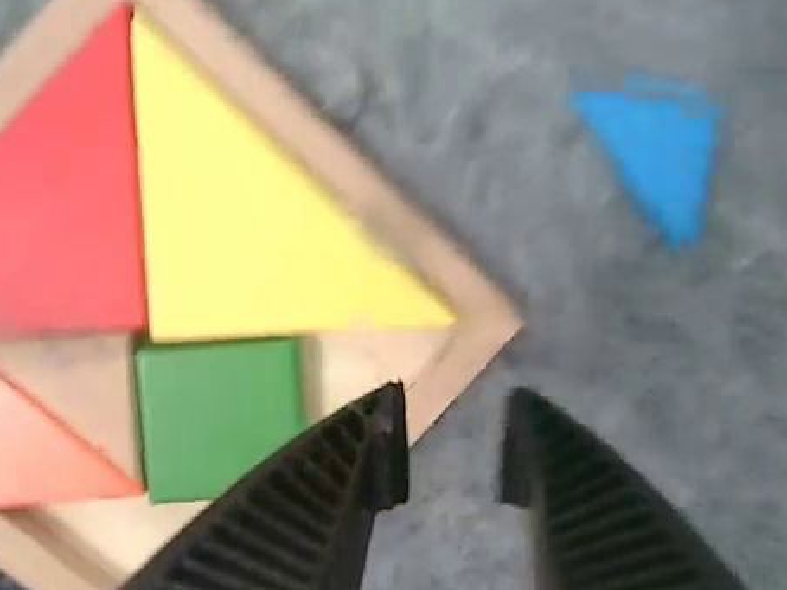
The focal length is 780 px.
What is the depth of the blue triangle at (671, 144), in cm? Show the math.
True size ≈ 2.9 cm
Edges: (619, 177), (720, 114)
Size in the image = √((720 − 619)² + (177 − 114)²) = 119 px
Distance from the camera = focal length × true size ÷ size in the image = 780 × 2.9 ÷ 119 = 19.0 cm
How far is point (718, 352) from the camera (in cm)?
19.8
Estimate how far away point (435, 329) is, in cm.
19.0
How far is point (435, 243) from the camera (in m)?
0.18
